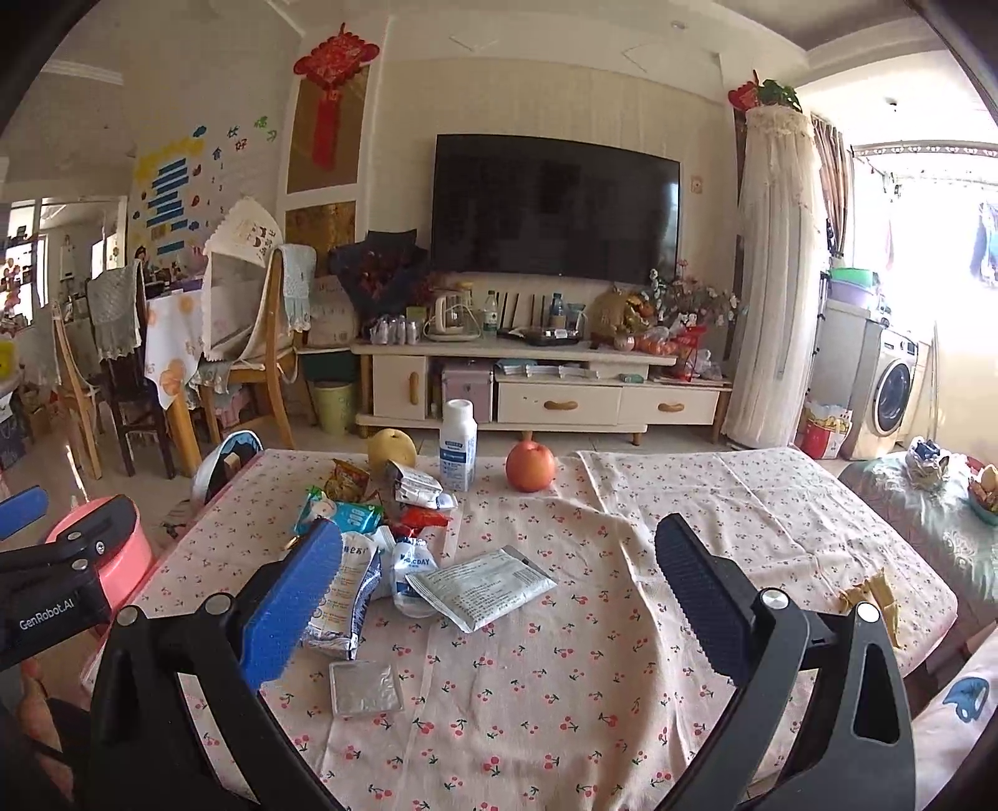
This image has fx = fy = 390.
1. Of the white bottle and the flat printed sachet, which is a longer way from the camera?
the white bottle
2. Where along the depth axis is the cherry-print tablecloth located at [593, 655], counting from the camera (mm)?
311 millimetres
3. Say which is nearer to the lens: the small silver foil packet or the orange fruit.
the small silver foil packet
4. In this picture, how far from the camera is the yellow pear (mm)?
581 millimetres
5. open gripper how much for the white bottle (mm)?
56 millimetres
